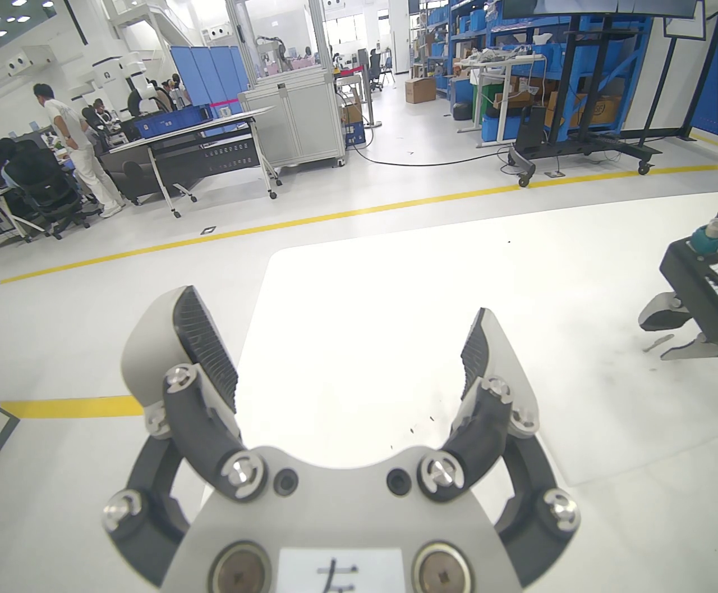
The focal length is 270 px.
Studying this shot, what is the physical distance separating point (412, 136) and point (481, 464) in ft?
12.85

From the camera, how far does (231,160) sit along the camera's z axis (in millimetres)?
2671

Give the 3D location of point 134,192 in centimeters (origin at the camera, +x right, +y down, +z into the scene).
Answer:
(-275.9, -133.6, 331.5)

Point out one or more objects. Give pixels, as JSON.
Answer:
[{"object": "key", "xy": [657, 343]}]

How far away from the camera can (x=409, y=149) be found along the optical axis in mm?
3036

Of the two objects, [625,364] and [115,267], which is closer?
[625,364]

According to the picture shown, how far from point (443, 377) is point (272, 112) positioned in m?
3.36

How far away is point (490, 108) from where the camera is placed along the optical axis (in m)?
3.02

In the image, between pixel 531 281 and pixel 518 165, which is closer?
pixel 531 281

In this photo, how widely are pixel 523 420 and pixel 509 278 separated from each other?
34.7 cm

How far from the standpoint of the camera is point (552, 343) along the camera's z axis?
29.7 cm

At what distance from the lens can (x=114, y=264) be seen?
236.9cm

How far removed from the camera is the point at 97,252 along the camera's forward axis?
2.62 meters

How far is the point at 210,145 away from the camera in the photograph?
261.8cm

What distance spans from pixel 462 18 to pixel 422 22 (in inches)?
44.12

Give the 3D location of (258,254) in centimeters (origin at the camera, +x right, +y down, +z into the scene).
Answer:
(-68.4, -32.0, 203.4)

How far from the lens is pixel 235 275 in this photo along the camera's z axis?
6.242ft

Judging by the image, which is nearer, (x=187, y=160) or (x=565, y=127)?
(x=565, y=127)
